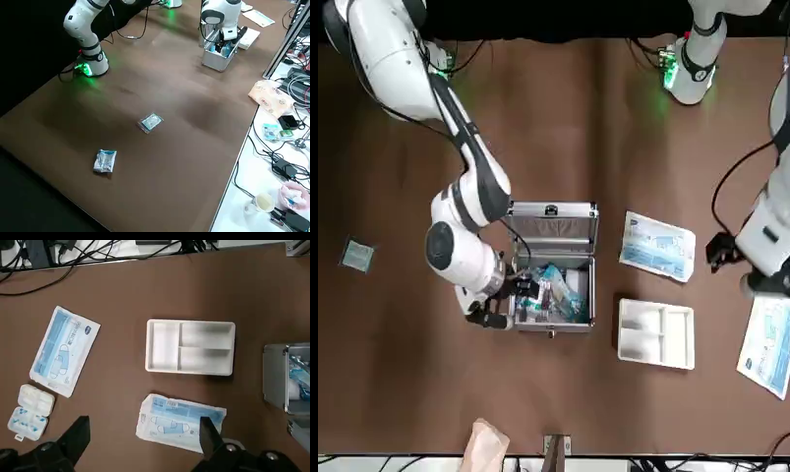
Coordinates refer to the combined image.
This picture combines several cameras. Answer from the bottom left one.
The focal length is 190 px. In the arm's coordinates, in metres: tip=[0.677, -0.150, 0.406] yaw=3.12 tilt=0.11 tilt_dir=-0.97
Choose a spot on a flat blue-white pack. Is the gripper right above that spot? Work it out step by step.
Flat blue-white pack: at (180, 417)
Going straight down, the gripper lands at: (164, 372)
Error right in the picture ≈ 0.046 m
Error up in the picture ≈ -0.131 m
Picture right, in the arm's axes = (cos(yaw), sin(yaw)) = (cos(3.12), sin(3.12)) = (-1.000, 0.022)
Picture up, in the arm's axes = (-sin(yaw), cos(yaw)) = (-0.022, -1.000)
Move = error right * picture right + error up * picture up = 0.046 * (-1.000, 0.022) + (-0.131) * (-0.022, -1.000) = (-0.043, 0.132) m
Goal = tip + move = (0.677, -0.150) + (-0.043, 0.132) = (0.634, -0.018) m
Distance to move = sqrt((-0.043)^2 + 0.132^2) = 0.139 m
Lined up (within 0.02 m)? 0.139 >= 0.02, so no
